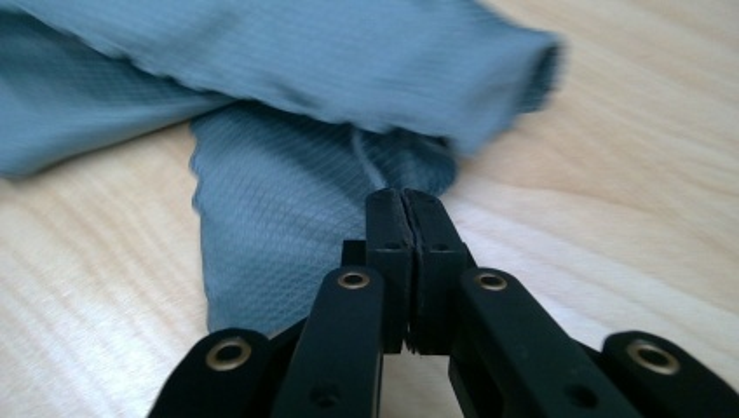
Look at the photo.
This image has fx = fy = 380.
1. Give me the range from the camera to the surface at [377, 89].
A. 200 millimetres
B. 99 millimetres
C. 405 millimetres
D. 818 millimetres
B.
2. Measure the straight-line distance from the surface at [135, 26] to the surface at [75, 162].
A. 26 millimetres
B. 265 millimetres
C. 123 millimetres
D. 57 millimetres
D.
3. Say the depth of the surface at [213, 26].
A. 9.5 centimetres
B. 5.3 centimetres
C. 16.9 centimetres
A.
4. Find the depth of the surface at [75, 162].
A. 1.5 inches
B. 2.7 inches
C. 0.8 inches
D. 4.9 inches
D.
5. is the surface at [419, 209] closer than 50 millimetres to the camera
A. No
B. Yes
A.
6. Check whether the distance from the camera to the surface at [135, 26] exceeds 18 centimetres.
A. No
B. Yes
A.
